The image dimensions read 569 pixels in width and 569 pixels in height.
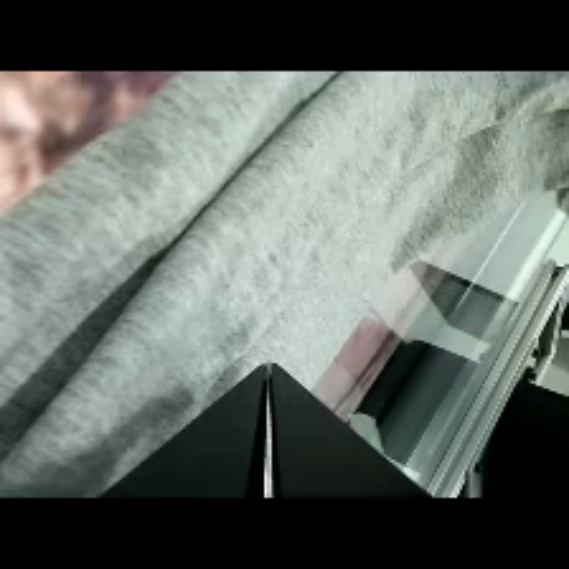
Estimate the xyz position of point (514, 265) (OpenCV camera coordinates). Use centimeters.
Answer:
(19.9, -2.3, 48.8)

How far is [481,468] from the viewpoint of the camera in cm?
53.0

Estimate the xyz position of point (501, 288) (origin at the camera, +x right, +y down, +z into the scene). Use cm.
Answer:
(18.7, -0.5, 48.1)

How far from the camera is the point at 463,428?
50.9 cm

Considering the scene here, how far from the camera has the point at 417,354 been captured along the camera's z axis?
1.318 feet

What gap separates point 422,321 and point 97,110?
29.8 centimetres

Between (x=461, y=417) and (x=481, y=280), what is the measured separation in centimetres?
12.5

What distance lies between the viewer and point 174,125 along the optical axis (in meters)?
0.155

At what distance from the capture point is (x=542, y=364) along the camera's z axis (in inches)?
23.00

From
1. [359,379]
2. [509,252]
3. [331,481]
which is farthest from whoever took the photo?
[509,252]

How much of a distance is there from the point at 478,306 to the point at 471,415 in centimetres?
11.0

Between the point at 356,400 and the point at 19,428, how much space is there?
238 millimetres

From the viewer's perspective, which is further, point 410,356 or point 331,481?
point 410,356

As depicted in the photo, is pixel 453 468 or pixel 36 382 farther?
pixel 453 468

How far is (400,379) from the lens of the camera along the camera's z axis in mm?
392

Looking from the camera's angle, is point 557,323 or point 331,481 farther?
point 557,323

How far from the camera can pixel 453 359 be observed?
1.463 feet

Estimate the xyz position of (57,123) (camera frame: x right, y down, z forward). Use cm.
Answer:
(-4.1, -3.4, 12.1)

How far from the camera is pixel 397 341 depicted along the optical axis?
0.362 metres

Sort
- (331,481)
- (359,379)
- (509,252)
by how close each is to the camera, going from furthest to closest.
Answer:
(509,252), (359,379), (331,481)

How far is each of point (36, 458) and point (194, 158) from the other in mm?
84

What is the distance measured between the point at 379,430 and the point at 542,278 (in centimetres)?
29.4

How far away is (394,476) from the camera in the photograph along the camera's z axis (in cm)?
11.4
